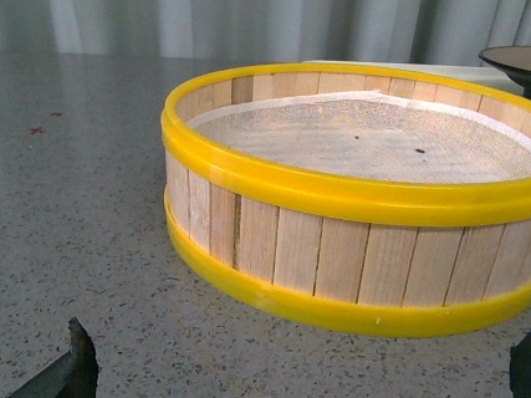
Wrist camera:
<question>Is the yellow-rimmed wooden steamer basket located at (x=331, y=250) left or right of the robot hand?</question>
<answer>Right.</answer>
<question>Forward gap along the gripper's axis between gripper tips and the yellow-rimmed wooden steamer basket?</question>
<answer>87 mm.</answer>
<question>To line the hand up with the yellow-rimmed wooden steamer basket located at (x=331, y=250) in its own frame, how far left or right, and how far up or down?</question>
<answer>Right 20 mm; down 23 mm.</answer>
